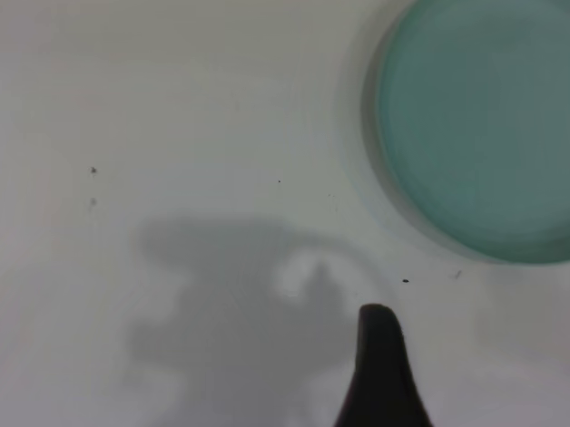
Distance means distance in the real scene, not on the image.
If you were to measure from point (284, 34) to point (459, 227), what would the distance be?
0.576ft

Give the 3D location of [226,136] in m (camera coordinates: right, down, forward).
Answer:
(-0.039, -0.052, 0.371)

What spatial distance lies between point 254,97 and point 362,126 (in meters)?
0.075

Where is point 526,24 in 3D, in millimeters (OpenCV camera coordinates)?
(167, -131, 388)

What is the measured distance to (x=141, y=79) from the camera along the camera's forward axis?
371mm

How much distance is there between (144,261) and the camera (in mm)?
361

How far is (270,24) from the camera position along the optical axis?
0.379 metres

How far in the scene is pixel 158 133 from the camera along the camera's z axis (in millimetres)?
369

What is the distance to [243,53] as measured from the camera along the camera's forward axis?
0.376 meters

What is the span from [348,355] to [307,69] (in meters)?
0.194

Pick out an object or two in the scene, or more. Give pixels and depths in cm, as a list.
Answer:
- green plate (483, 121): 38.1 cm

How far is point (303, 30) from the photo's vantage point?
1.247 ft

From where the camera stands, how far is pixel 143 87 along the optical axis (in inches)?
14.59

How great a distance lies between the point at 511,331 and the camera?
37.2cm
